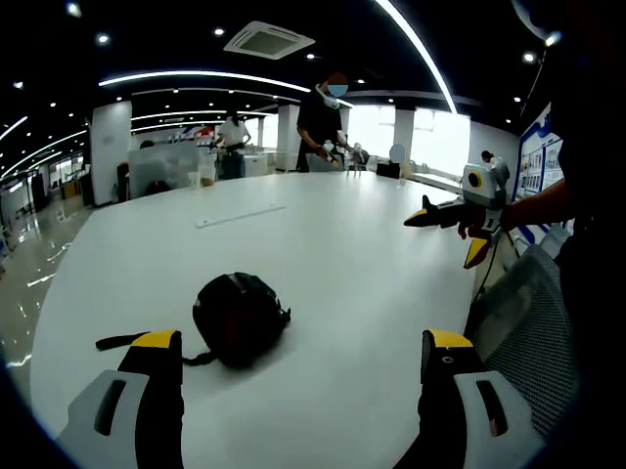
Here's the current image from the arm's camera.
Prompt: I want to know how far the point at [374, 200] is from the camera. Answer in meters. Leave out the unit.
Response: 0.89

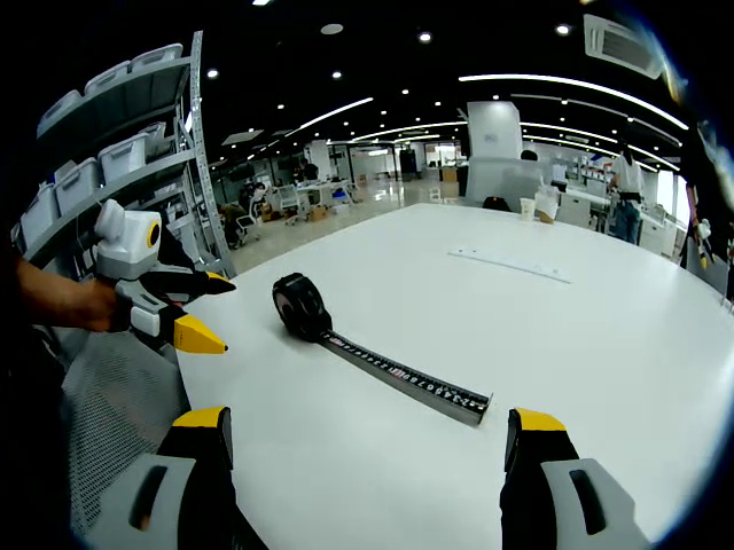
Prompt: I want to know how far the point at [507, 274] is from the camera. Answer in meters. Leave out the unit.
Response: 0.43

